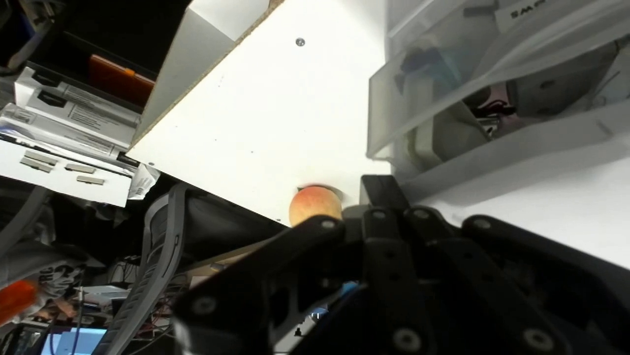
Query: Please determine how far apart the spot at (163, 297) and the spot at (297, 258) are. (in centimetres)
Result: 154.0
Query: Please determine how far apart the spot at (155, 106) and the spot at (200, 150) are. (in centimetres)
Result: 11.8
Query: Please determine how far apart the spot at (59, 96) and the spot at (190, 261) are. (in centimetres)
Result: 79.7
